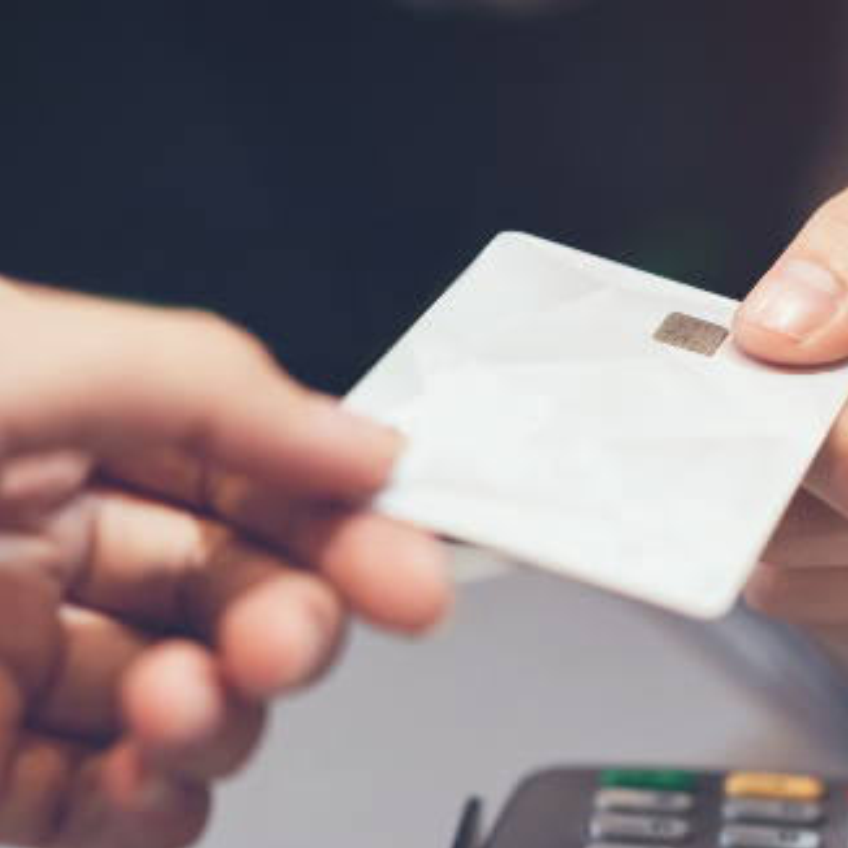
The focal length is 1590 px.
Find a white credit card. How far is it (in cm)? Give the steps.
Position in the image: (596, 427)
Edge pixels: (378, 365), (799, 479)
Apparent span = √((799 − 378)² + (479 − 365)²) = 436 px
Real span ≈ 6.7 cm
Distance = focal length × real span / apparent span = 1590 × 6.7 / 436 = 24.4 cm
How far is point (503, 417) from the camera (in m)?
0.242
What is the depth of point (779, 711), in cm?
35.3
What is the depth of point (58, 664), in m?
0.254
